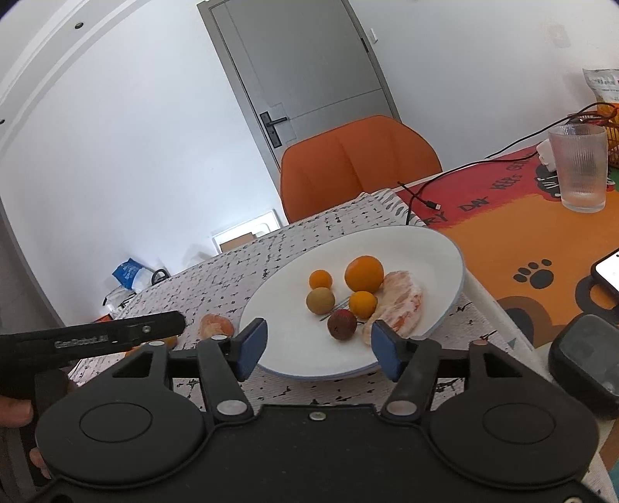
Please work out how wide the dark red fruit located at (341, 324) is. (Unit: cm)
2.4 cm
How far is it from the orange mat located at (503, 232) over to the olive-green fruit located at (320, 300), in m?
0.225 m
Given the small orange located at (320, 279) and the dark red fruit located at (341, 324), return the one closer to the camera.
the dark red fruit
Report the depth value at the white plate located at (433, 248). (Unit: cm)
25.1 cm
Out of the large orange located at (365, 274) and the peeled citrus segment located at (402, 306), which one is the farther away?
the large orange
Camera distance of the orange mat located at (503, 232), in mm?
286 mm
